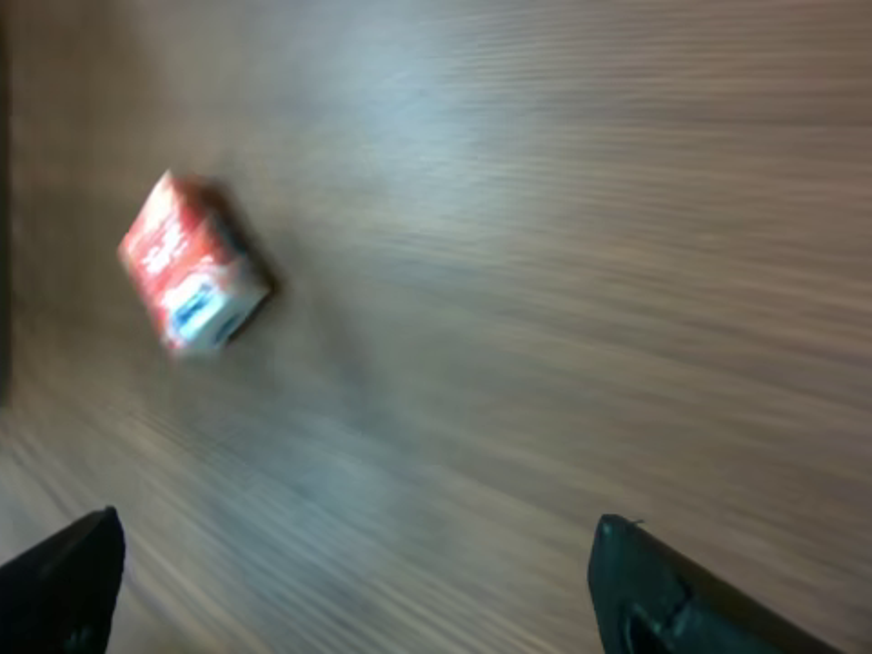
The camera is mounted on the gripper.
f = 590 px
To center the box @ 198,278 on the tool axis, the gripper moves 7 cm to the left and 2 cm down.
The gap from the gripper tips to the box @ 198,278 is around 19 cm.
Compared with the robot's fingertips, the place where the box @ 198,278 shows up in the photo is higher.
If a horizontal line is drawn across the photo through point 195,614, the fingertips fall above it.
